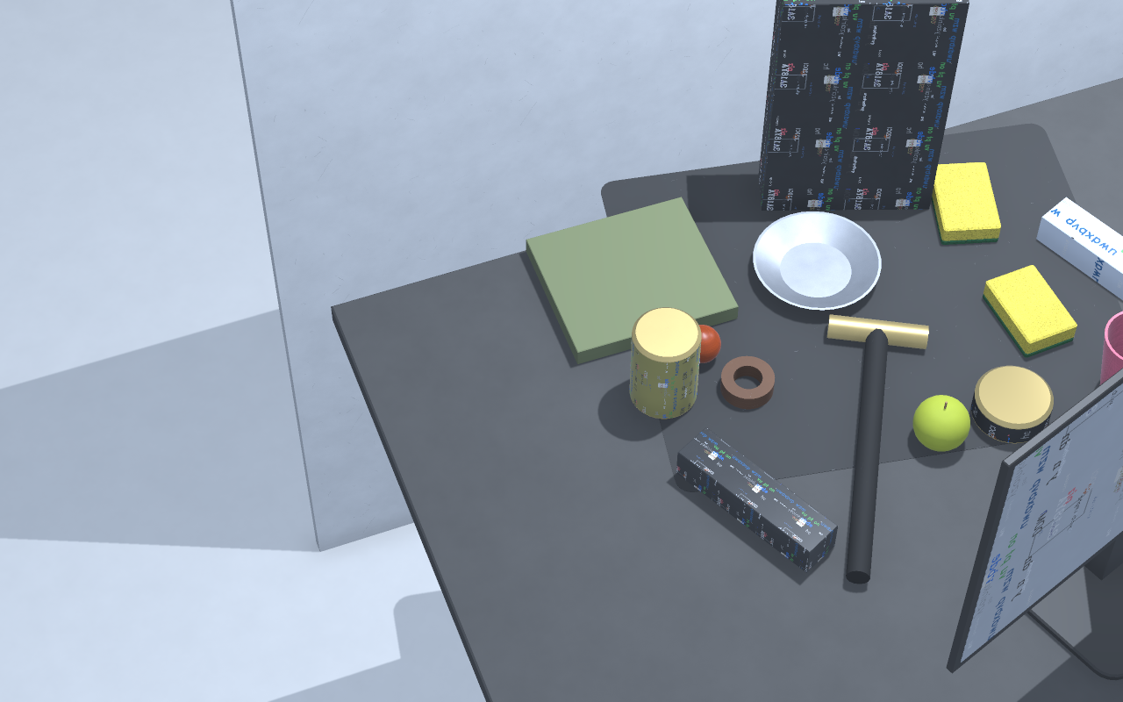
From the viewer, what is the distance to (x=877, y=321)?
8.279 feet

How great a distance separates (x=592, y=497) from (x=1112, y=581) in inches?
21.49

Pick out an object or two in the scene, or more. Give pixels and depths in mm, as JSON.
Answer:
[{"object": "plate", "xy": [817, 261], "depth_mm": 2605}, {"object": "can", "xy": [665, 362], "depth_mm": 2389}]

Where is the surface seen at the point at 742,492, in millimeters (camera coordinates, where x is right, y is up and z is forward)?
(189, -148, 2368)

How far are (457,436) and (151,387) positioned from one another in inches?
51.35

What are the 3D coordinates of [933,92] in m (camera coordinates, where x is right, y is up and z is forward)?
(0.409, 0.284, 2.501)

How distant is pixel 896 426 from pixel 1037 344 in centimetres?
19.0

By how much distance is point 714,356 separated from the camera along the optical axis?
2501 millimetres

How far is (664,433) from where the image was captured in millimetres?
2463

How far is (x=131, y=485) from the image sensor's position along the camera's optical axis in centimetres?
353.0

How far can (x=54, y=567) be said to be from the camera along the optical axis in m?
3.439

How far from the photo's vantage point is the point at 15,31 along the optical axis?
413.5cm

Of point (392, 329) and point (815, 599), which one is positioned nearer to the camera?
point (815, 599)

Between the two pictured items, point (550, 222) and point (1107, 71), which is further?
point (1107, 71)

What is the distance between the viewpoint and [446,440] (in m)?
2.458

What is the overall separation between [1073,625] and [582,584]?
50.1 cm

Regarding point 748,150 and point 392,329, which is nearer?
point 392,329

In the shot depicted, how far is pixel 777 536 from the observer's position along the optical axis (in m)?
2.352
